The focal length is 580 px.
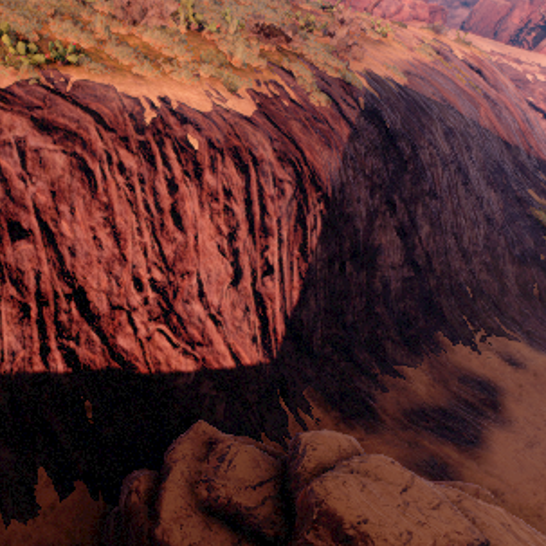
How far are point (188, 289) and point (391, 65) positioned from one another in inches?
478

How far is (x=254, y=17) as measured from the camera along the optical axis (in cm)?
1326

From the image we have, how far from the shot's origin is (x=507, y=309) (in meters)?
16.4

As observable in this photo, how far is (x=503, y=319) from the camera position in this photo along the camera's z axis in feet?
52.1

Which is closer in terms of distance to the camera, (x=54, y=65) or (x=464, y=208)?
(x=54, y=65)

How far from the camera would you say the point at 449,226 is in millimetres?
15535

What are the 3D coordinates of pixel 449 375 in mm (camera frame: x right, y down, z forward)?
(3466, 2135, 12819)

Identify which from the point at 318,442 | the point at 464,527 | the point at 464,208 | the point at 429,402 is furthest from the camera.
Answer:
the point at 464,208

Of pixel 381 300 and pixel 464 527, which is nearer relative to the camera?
pixel 464 527

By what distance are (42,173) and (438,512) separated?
19.9 ft

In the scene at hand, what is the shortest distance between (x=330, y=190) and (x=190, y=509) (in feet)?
23.7

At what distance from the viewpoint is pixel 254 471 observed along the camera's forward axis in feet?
20.0

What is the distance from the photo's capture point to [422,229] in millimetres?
14453

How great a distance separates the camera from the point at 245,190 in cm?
949

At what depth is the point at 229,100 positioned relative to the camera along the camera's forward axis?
1046 cm

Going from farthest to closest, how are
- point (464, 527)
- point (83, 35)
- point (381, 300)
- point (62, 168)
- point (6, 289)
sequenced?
1. point (381, 300)
2. point (83, 35)
3. point (62, 168)
4. point (6, 289)
5. point (464, 527)

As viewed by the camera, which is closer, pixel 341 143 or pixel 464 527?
pixel 464 527

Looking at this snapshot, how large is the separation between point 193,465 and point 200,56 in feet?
26.1

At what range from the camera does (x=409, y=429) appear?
35.1 ft

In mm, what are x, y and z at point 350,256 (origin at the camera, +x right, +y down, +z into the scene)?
(1417, -302, 12023)

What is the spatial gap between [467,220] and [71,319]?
12.0 m

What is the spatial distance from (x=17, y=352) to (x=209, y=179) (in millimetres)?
3969

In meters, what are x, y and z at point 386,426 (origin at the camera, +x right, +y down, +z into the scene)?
(1.86, 2.67, 10.54)
